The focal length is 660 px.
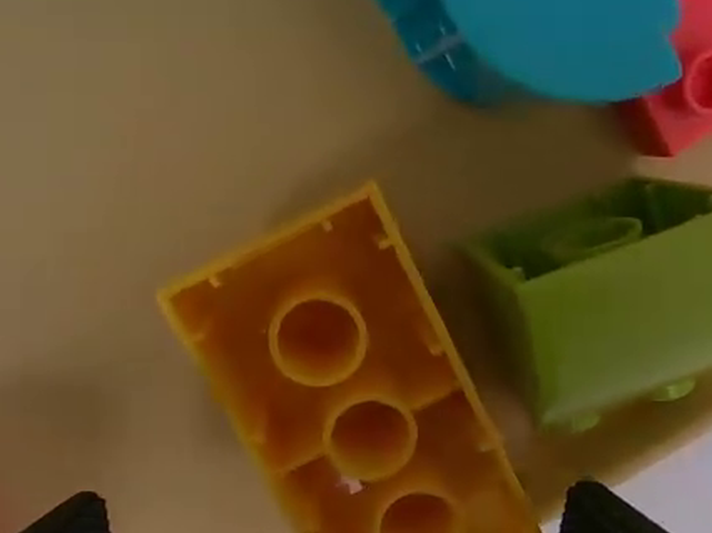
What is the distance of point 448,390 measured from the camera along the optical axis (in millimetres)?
92

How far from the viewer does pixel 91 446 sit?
112 mm

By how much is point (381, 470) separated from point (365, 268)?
0.029 meters

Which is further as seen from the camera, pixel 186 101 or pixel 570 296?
pixel 186 101

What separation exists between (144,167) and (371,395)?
0.051 m

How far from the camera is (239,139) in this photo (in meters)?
0.104

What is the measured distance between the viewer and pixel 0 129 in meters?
0.101

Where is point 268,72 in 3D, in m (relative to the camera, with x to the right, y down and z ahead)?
(-0.014, -0.030, 0.103)

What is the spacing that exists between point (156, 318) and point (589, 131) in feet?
0.256

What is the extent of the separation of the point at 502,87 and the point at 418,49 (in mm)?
19

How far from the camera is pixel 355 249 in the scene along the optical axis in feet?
0.300

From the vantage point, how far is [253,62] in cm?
10.2

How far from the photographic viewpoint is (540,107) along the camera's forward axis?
0.107 metres

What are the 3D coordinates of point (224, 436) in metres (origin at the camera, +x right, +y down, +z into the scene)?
(-0.023, 0.030, 0.114)

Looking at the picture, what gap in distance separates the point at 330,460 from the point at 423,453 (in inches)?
0.54

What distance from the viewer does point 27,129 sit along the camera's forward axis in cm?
10.1

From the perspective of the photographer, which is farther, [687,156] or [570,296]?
[687,156]

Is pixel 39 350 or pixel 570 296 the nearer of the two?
pixel 570 296

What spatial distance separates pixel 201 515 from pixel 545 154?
0.087 meters

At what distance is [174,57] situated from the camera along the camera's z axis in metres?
0.101

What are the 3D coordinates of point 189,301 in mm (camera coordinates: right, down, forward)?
(-23, 5, 91)
